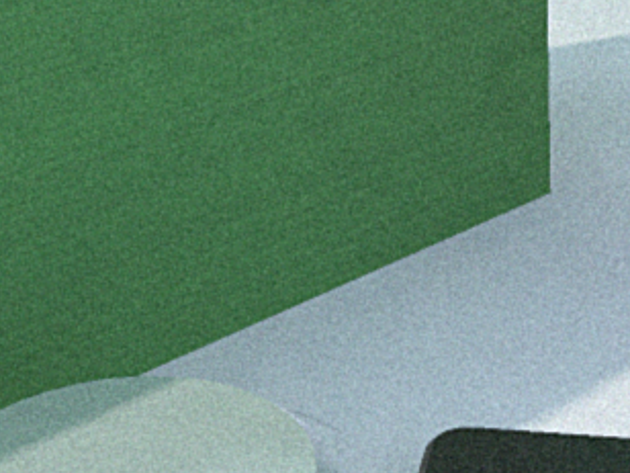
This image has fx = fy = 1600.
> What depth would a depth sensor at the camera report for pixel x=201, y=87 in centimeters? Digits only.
40.8
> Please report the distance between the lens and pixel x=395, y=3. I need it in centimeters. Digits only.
44.7
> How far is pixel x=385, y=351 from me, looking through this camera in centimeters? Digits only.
42.4
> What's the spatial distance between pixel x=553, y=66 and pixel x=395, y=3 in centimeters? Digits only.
19.6
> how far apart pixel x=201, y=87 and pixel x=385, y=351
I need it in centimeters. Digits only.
8.4
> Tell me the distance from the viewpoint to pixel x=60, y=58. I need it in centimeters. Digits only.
37.6
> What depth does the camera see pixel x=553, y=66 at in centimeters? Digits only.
63.0
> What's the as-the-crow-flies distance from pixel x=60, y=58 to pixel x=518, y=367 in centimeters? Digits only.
13.9
